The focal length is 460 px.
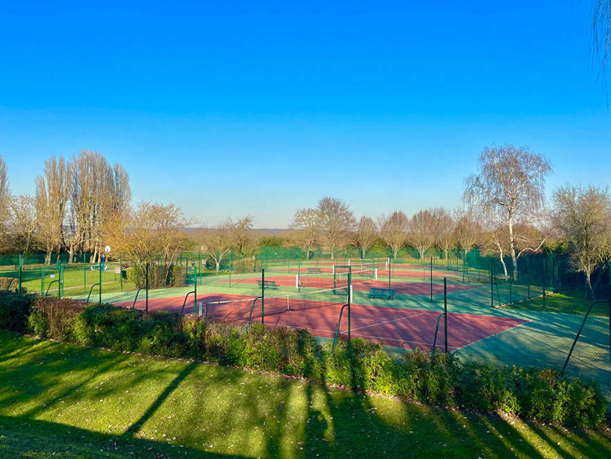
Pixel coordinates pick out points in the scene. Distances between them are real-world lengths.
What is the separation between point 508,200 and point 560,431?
99.0 feet

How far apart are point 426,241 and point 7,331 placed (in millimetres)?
50767

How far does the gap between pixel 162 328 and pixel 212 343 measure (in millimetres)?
1661

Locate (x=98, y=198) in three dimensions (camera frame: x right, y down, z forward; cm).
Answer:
(-2555, -391, 5876)

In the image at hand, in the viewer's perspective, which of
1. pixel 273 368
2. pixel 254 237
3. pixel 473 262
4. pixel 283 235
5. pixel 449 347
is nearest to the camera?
pixel 273 368

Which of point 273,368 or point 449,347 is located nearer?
point 273,368

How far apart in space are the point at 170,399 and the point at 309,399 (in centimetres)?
259

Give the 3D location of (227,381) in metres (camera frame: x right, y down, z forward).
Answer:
(-1.59, 3.11, 9.67)

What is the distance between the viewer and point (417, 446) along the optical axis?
6508mm

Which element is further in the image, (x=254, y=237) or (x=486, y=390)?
(x=254, y=237)

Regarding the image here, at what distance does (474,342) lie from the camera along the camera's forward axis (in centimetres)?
1345

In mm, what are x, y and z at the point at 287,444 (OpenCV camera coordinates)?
(-257, 3110, 6776)

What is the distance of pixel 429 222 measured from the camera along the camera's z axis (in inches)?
2716

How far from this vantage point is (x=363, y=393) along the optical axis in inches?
345

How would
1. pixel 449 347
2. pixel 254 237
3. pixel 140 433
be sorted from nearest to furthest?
pixel 140 433 → pixel 449 347 → pixel 254 237

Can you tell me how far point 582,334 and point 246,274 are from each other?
27835mm

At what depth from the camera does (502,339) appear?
13.8 meters

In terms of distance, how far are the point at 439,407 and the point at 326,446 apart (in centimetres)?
239

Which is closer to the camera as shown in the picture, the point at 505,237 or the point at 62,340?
the point at 62,340

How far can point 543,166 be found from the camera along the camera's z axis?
33310 mm

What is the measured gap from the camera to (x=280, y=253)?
4880 centimetres

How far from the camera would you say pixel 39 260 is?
49791 millimetres

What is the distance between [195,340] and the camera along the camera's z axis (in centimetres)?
1125
